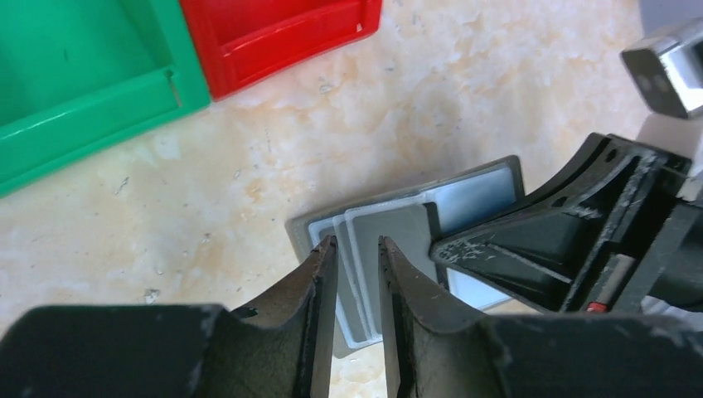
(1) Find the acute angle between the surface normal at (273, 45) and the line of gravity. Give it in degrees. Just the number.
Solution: 48
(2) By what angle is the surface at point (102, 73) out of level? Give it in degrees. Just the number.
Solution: 3
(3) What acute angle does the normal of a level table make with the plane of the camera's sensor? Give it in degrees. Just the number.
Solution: 65
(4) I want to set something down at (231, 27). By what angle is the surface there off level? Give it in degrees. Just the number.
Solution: 11
